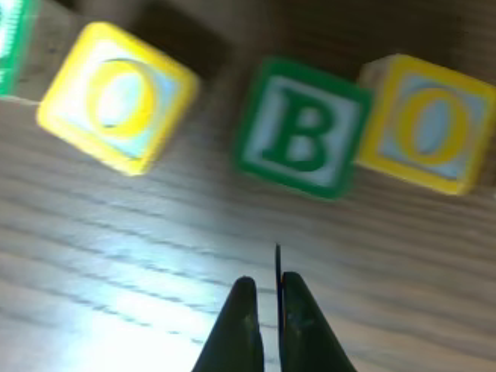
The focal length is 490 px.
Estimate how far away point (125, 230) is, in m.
0.15
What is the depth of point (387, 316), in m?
0.16
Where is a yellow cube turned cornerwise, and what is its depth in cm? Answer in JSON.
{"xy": [122, 91], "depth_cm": 12.3}
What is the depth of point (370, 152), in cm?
12.4
